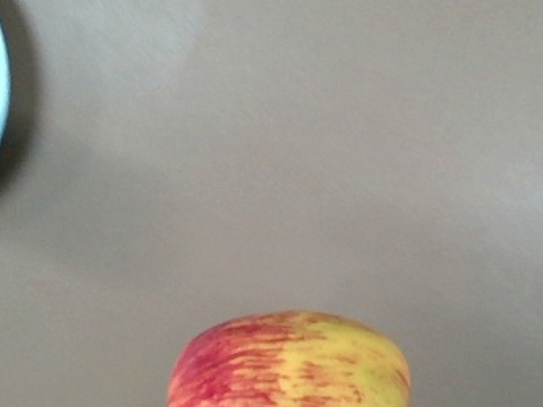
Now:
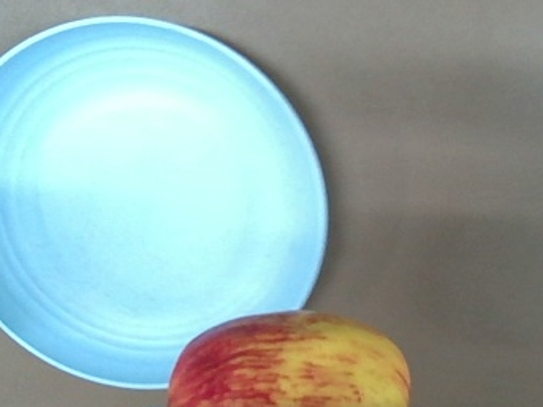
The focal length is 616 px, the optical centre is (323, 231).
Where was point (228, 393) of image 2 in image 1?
moved
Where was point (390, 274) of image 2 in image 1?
[64, 201]
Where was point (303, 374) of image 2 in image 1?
moved
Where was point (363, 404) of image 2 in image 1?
moved
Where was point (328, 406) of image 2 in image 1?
moved
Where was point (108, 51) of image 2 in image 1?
out of view
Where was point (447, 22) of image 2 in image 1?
out of view
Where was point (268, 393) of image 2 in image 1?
moved
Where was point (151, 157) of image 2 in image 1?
out of view
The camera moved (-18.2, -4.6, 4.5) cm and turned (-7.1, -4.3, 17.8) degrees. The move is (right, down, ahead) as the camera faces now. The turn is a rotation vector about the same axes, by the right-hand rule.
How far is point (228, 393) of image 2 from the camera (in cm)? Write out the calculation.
In image 1: it moved, so can't triangulate
Depth ≈ 13.4 cm
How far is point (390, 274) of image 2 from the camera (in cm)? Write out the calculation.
In image 1: (64, 201)
Lens distortion: small
Without the rotation = (64, 201) rotated by (7.1, 4.3, -17.8) degrees = (106, 199)
Parallax in x = 106 - 390 = -284 px
Pixels from centre = 106 - 323 = -217 px
Depth = (focal length * move right - pixels from centre * move ahead) / parallax = (616 * (-18.2) - (-217) * 4.5) / (-284) = (-11211.2 - (-976.5)) / (-284) = -10234.7 / (-284) = 36.0 cm
